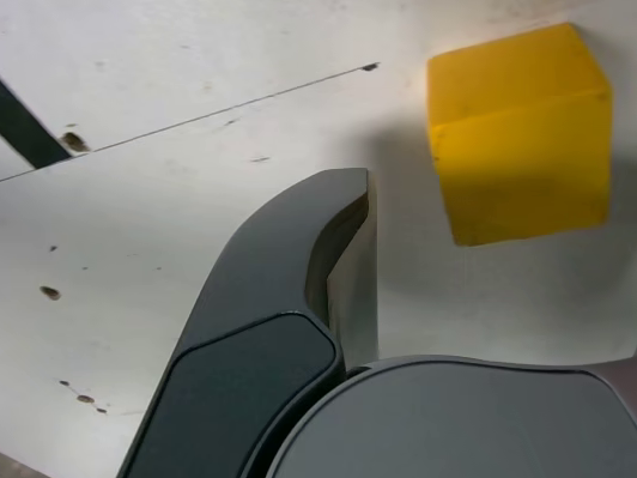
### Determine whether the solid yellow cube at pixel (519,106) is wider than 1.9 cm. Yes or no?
yes

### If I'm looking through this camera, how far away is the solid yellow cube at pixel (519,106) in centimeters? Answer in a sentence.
Looking through the camera, the solid yellow cube at pixel (519,106) is about 10.3 cm away.

